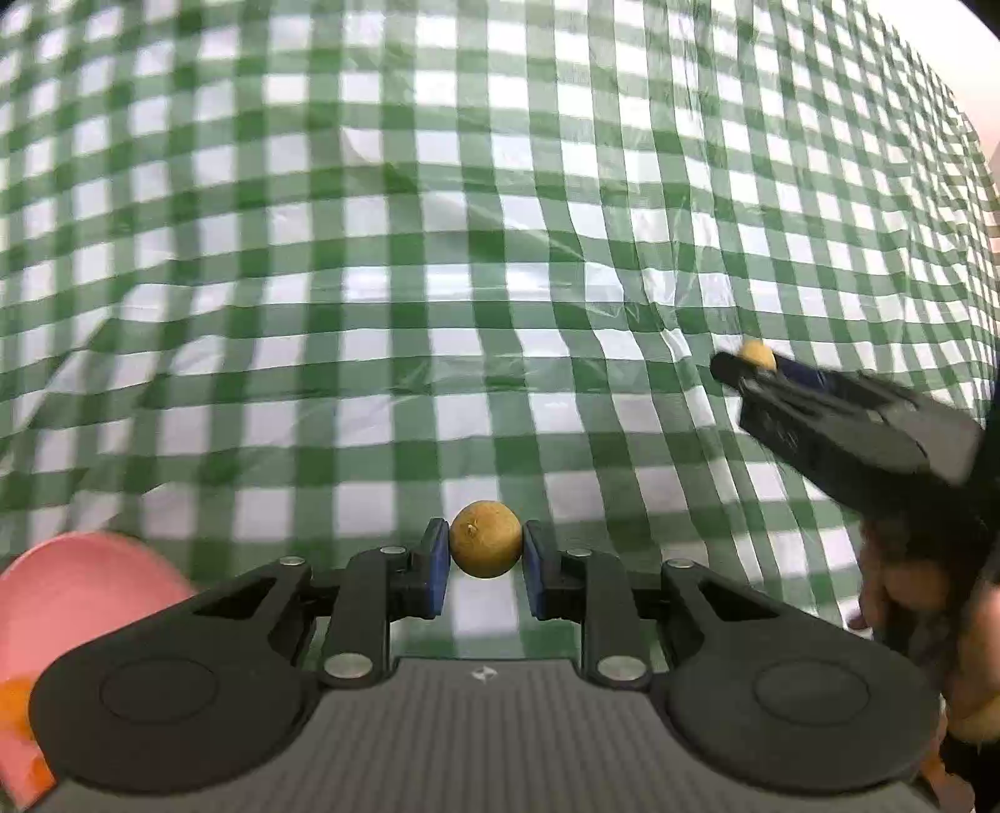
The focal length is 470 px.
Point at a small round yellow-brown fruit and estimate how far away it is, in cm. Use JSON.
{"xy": [486, 548], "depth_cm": 12.3}
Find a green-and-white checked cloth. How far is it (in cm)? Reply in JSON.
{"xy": [437, 249], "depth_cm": 33.8}
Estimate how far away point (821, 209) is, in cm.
36.9
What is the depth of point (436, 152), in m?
0.315
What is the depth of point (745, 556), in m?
0.253
